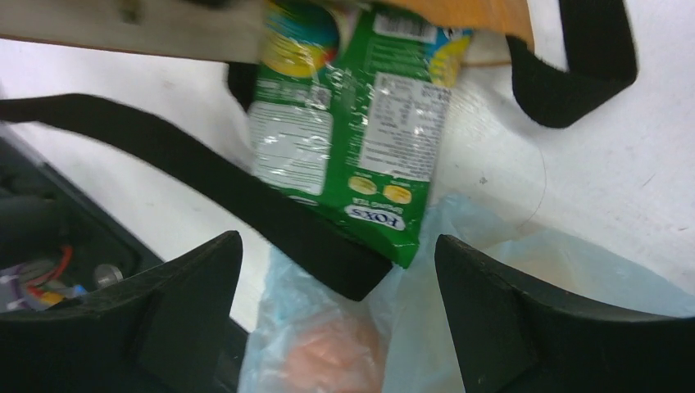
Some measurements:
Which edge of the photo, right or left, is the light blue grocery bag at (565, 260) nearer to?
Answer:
Right
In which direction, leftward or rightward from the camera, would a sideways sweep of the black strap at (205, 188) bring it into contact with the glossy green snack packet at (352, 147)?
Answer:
Rightward
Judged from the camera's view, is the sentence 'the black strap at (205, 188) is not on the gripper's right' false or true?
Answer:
True
